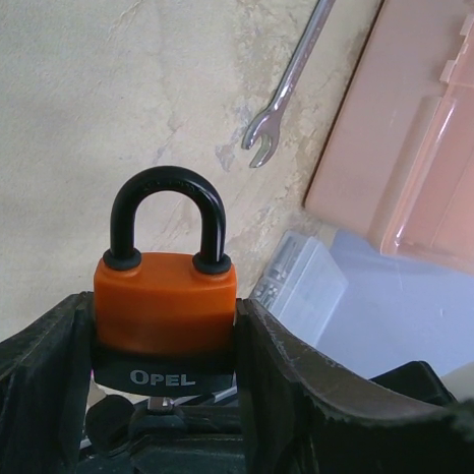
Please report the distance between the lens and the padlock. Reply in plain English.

12.3 centimeters, roughly.

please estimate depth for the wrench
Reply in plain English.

Maybe 39.6 centimeters.

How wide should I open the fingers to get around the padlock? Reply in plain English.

About 4.0 centimeters across.

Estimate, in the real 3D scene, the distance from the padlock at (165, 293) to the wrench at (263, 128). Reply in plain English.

About 30.5 centimeters, straight-line.

